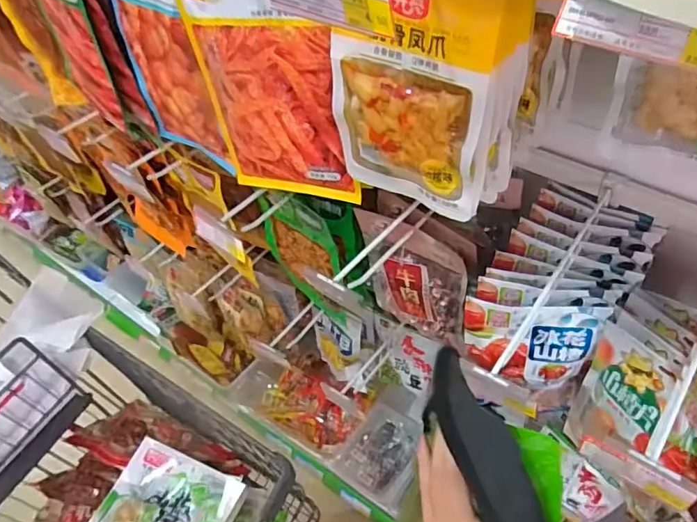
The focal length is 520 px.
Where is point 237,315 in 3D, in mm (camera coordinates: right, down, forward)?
(-230, 119, 1130)

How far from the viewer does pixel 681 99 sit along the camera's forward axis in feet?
1.354

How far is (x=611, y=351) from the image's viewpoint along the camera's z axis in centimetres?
54.5

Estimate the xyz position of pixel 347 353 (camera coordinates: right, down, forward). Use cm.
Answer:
(0.0, 19.1, 106.1)

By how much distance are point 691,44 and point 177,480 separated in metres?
0.848

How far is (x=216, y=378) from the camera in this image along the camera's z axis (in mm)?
1347

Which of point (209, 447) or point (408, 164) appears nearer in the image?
point (408, 164)

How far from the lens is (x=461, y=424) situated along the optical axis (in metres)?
0.279

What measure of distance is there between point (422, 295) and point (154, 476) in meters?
0.510

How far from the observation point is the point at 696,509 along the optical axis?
47.6cm

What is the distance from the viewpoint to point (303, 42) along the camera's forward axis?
47.7 cm

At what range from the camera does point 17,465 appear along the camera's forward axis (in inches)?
33.34

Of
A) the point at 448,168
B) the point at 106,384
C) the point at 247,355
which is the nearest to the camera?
the point at 448,168

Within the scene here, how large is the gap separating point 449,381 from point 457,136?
0.206m

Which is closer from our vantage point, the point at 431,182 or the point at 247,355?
the point at 431,182

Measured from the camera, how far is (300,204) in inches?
29.53

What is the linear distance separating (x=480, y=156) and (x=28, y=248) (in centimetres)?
220.0

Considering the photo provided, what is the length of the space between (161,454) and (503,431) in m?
0.723

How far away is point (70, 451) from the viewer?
3.068ft

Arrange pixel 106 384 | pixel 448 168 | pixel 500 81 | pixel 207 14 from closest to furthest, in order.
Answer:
pixel 500 81, pixel 448 168, pixel 207 14, pixel 106 384

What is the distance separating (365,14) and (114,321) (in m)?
1.640

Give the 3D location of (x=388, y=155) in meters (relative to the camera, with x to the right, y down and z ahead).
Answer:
(0.037, -0.092, 0.462)

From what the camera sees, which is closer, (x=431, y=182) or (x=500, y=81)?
(x=500, y=81)
